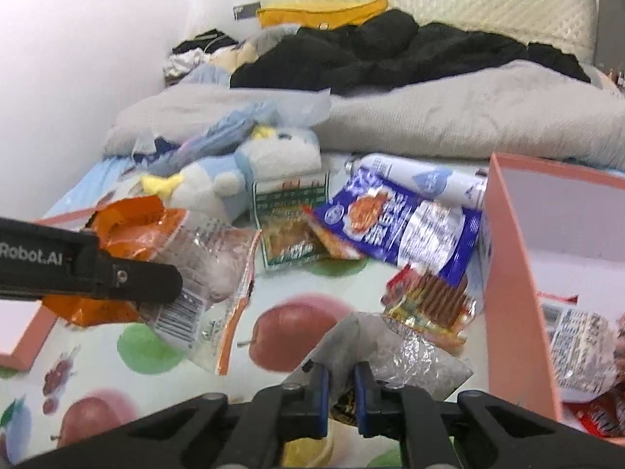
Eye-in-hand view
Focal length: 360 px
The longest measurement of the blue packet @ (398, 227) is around 183 mm.
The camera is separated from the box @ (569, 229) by 359 mm.
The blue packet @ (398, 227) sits 404 mm from the camera.
